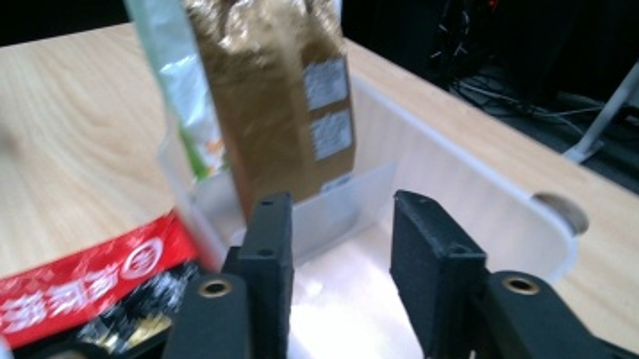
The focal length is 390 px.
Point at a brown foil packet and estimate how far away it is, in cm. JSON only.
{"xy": [265, 22], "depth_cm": 21.0}
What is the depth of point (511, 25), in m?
1.66
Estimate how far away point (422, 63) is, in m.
1.60
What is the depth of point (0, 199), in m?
0.30
